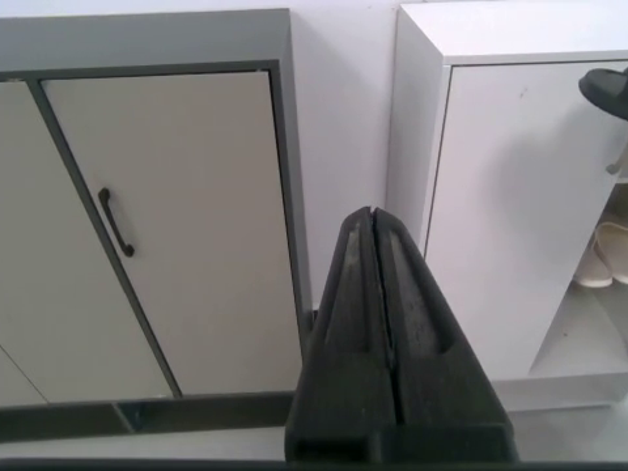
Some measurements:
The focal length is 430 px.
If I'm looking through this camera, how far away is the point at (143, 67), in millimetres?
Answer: 455 mm
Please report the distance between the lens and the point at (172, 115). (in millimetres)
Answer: 484 mm
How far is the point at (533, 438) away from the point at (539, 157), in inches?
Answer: 25.9 in
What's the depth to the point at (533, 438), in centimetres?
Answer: 87.6 cm
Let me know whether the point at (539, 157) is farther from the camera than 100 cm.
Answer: No
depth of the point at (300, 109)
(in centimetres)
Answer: 76.0 cm
